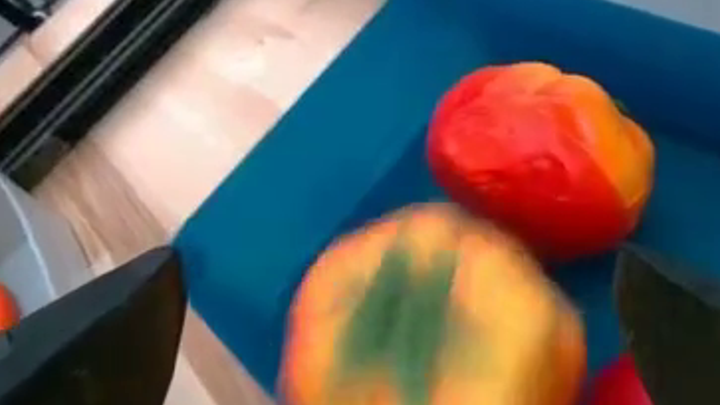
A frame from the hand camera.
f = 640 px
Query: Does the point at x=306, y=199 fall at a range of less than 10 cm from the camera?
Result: No
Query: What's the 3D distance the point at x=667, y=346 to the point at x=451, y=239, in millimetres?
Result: 118 mm
